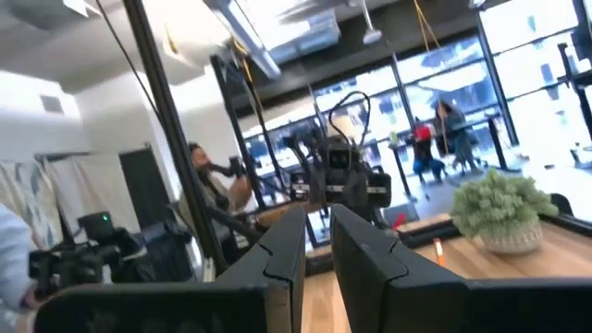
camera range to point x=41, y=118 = 304.1 cm
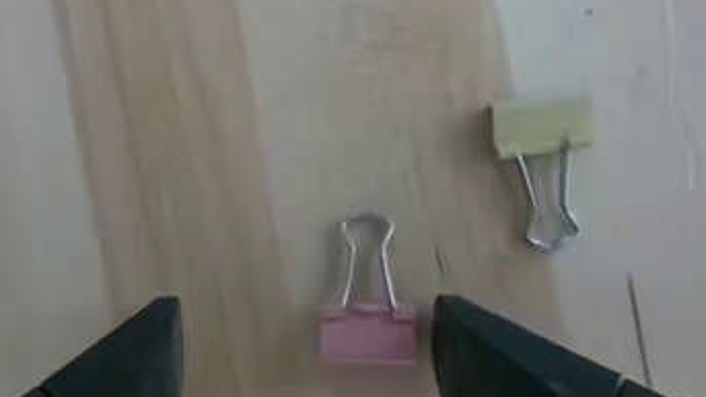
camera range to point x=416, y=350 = 11.2 cm
